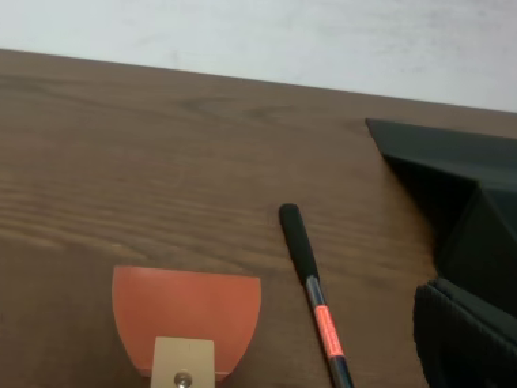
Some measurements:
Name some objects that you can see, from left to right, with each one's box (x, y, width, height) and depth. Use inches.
- orange scraper: [112, 267, 149, 121]; 10.3 in
- black and orange stick: [279, 204, 75, 184]; 13.5 in

